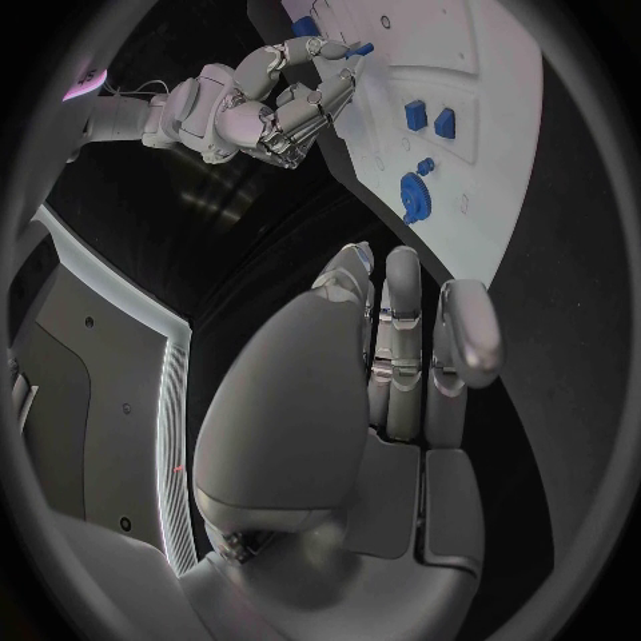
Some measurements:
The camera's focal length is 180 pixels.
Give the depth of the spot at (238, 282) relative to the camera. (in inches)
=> 46.6
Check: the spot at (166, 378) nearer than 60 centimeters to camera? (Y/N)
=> N.
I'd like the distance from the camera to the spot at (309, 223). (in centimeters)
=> 102.3
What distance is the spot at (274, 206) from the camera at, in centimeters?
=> 108.8
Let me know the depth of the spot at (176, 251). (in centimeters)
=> 91.9
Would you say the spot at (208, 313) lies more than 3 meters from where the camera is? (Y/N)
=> N.
